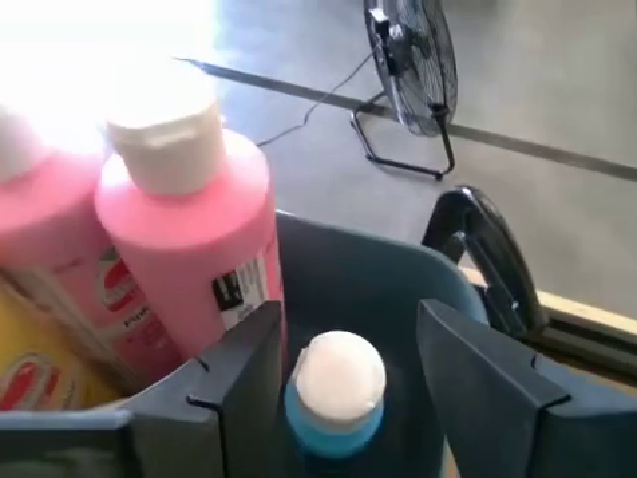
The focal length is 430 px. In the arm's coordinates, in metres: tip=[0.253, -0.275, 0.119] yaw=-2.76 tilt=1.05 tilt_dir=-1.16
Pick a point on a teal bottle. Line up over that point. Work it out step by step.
Teal bottle: pixel (335, 392)
Where the gripper would land: (355, 351)
Offset right in the picture ≈ -0.007 m
Offset up in the picture ≈ -0.011 m
Picture right, in the arm's axes = (cos(yaw), sin(yaw)) = (cos(-2.76), sin(-2.76)) = (-0.928, -0.372)
Picture up, in the arm's axes = (-sin(yaw), cos(yaw)) = (0.372, -0.928)
Move = offset right × picture right + offset up × picture up = -0.007 × (-0.928, -0.372) + (-0.011) × (0.372, -0.928) = (0.002, 0.013) m
Goal = tip + move = (0.253, -0.275) + (0.002, 0.013) = (0.255, -0.262) m
Length of the move = √(0.002² + 0.013²) = 0.013 m
Lined up to begin with (within 0.02 m)? 0.013 < 0.02, so yes
